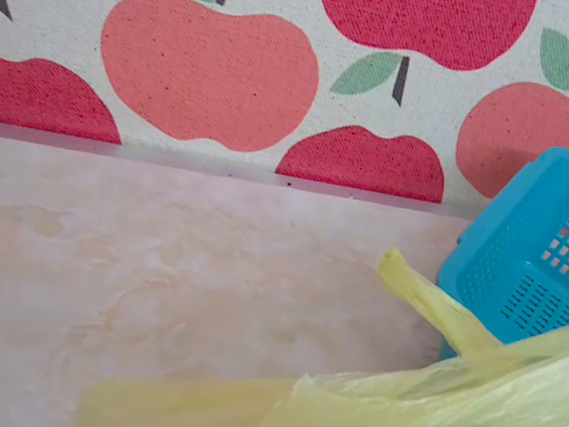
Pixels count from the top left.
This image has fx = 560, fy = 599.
<question>distance the point at (x=335, y=40) and the point at (x=339, y=210)
[centimetres] Leave out the unit.</question>
<answer>14.2</answer>
<question>How far off is the point at (x=339, y=210) from whoever took this picture in centimetres? Leave out the unit.</question>
<answer>54.5</answer>
<question>Is the separation between the point at (x=184, y=71) and the camera under 95 cm? Answer yes or no.</question>
<answer>Yes</answer>
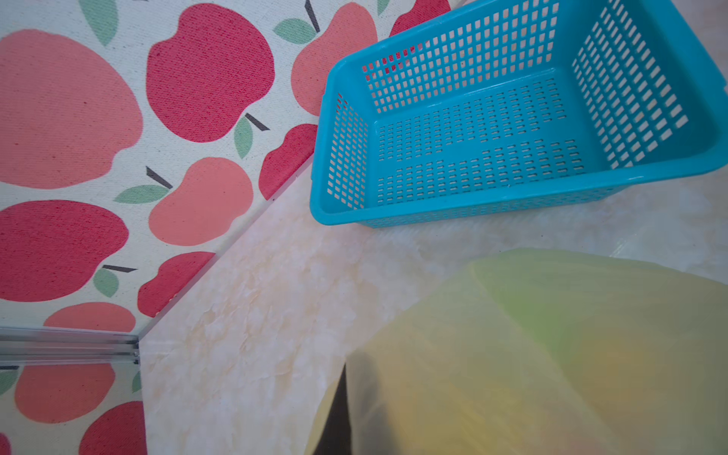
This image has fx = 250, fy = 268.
<question>distance the point at (x=549, y=135) and the point at (x=241, y=163)
[centimetres] Leave out the unit.</question>
<answer>47.7</answer>
<question>How far off is the point at (x=521, y=87) from whoever took this picture in centimetres? Leave out the unit.</question>
<answer>36.5</answer>
<question>Is the separation between the point at (x=323, y=286) and the camera under 19 cm? Answer yes or no.</question>
<answer>No</answer>
